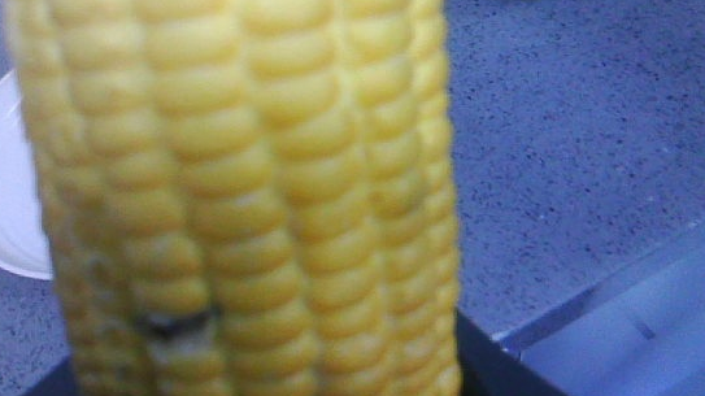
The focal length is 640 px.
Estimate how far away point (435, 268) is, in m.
0.07
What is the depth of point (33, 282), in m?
0.36
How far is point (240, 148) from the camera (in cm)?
6.1
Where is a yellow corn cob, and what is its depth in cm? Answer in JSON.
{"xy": [227, 48], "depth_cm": 5.9}
